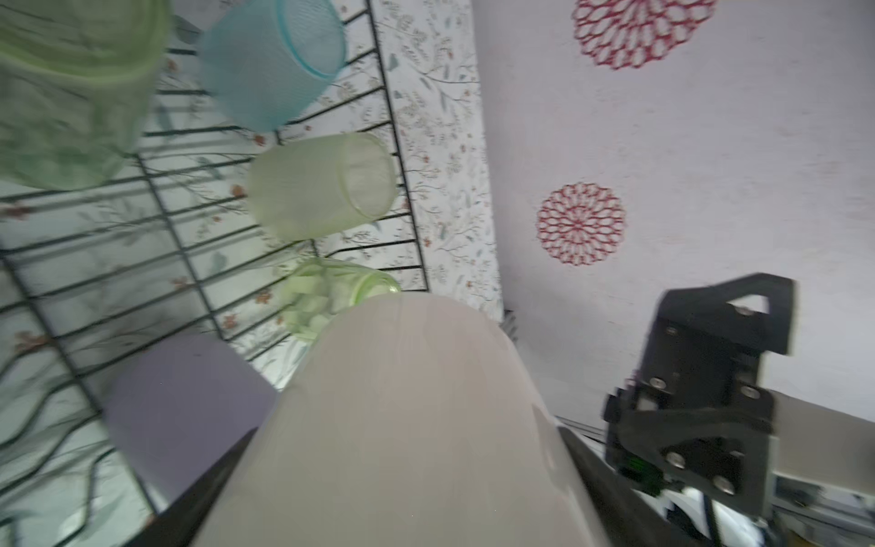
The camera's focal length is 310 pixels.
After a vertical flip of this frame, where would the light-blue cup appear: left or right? left
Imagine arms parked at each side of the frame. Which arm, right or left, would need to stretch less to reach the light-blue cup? left
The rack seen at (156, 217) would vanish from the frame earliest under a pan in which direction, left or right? right
